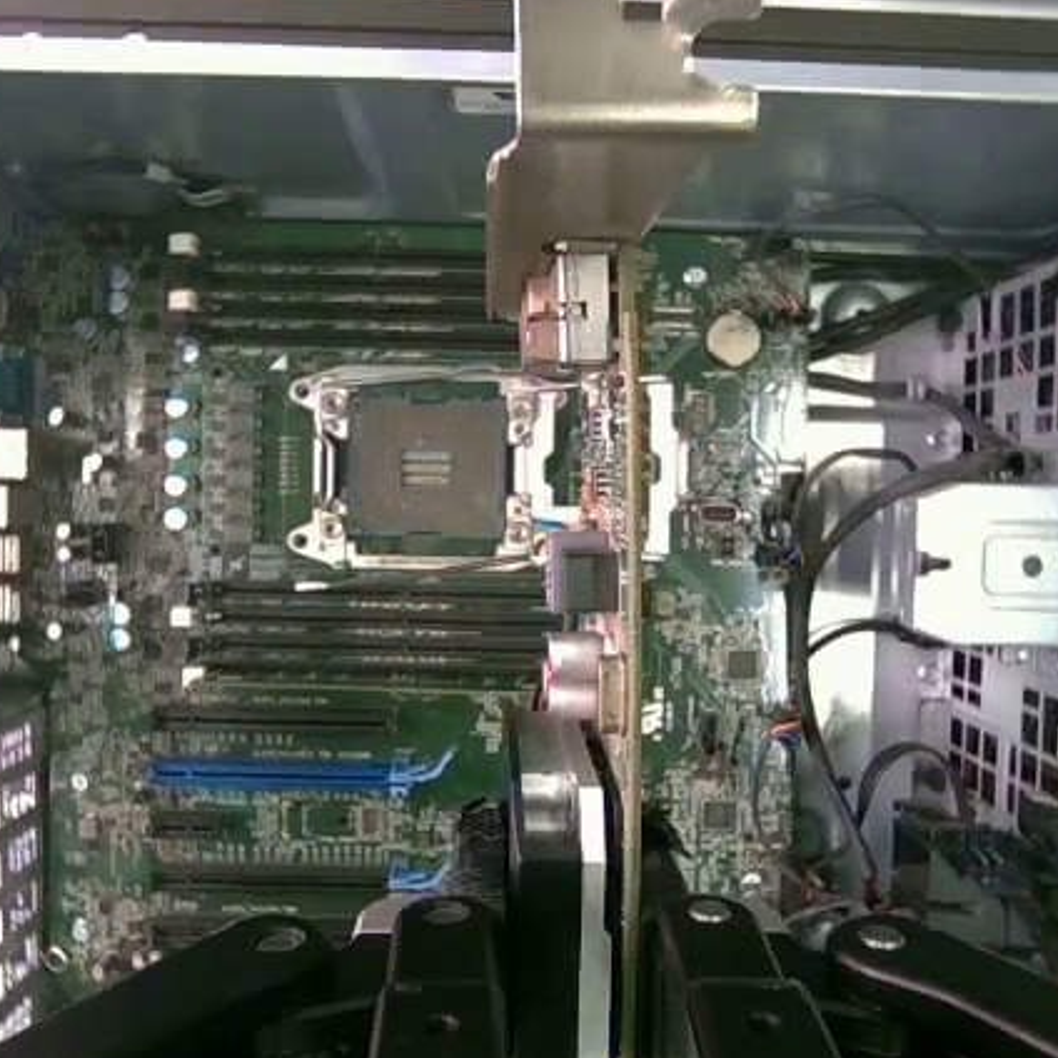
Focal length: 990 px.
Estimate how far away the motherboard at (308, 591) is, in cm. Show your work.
Actual size ≈ 28.2 cm
Endpoints: (28, 613), (792, 555)
Apparent size = √((792 − 28)² + (613 − 555)²) = 766 px
Distance from the camera = focal length × actual size ÷ apparent size = 990 × 28.2 ÷ 766 = 36.4 cm
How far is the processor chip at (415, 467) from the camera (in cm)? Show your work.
Actual size ≈ 6.0 cm
Endpoints: (345, 467), (507, 467)
Apparent size = 507 − 345 = 162 px
Distance from the camera = focal length × actual size ÷ apparent size = 990 × 6.0 ÷ 162 = 36.7 cm
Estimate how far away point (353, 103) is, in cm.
24.9
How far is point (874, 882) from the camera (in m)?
0.350
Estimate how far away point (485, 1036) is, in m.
0.081
